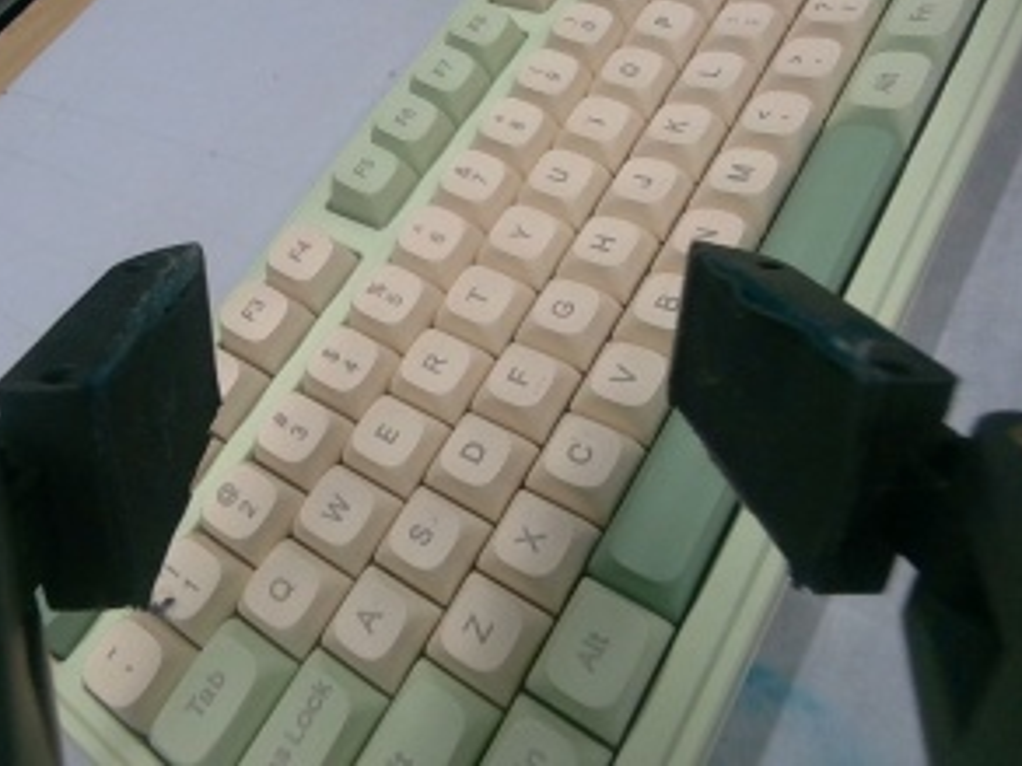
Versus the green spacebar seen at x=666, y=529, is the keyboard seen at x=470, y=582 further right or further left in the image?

left

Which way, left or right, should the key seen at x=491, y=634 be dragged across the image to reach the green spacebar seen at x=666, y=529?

right

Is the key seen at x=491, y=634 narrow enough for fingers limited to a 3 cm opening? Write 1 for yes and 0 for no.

1

